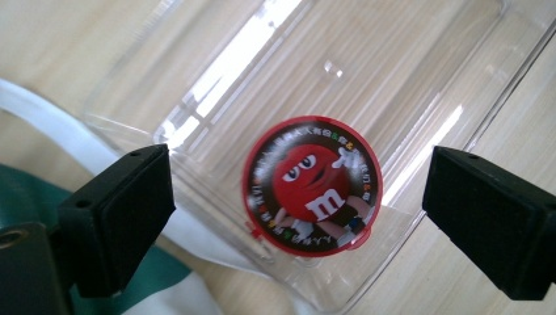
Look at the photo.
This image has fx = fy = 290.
Operator: check: width of the round red candy tin < 0.04 metres? (yes/no)
Robot: No
